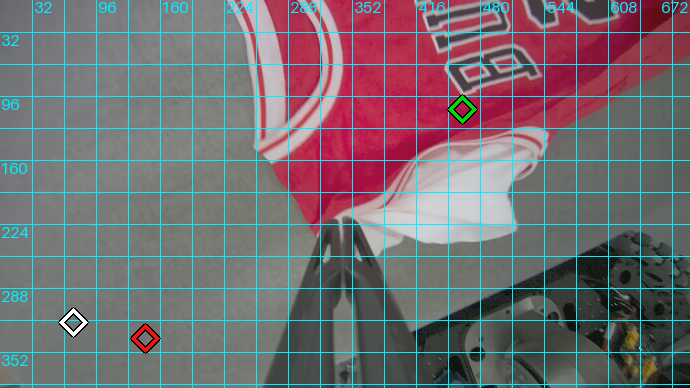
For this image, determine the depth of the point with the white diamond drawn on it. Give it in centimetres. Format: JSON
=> {"estimate_cm": 20.8}
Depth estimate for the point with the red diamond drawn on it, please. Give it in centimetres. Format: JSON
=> {"estimate_cm": 21.1}
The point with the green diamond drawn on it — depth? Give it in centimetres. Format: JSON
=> {"estimate_cm": 20.4}
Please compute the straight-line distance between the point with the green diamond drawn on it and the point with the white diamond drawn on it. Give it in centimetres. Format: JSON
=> {"estimate_cm": 36.1}
